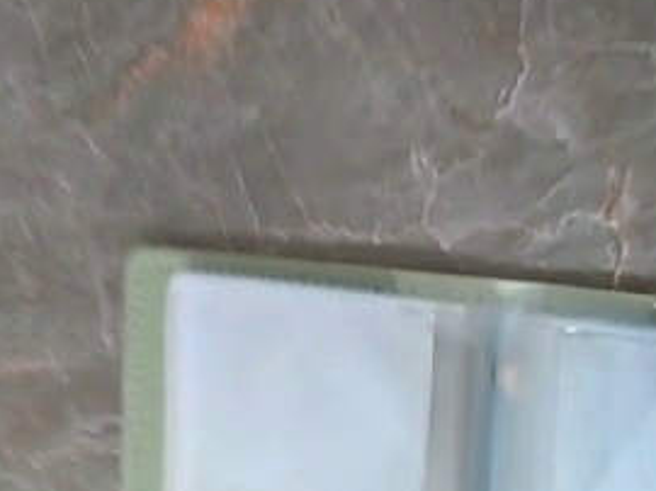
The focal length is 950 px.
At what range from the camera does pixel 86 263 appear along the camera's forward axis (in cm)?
20.5

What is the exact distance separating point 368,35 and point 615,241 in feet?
0.184

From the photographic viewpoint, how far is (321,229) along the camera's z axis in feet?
0.591

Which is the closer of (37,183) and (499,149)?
(499,149)

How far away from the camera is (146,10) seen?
192 mm

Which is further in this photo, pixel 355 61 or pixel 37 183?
pixel 37 183

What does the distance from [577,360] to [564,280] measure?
0.013 meters

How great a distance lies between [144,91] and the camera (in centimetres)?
19.4

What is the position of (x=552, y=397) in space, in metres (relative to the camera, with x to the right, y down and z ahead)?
(0.037, 0.025, 0.161)

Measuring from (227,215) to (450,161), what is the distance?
47 millimetres

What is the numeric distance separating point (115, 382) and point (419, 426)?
0.234 feet

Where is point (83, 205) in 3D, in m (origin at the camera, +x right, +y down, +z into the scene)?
(-0.053, -0.009, 0.204)

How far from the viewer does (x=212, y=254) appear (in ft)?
0.624

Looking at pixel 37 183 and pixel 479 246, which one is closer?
pixel 479 246

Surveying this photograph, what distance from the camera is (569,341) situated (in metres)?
0.160

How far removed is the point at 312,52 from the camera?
177 millimetres

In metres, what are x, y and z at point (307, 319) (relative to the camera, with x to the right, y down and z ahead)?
(-0.004, 0.014, 0.180)

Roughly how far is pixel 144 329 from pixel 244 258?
29mm

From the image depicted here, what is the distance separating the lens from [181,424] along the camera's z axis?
195mm

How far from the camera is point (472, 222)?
16.8cm
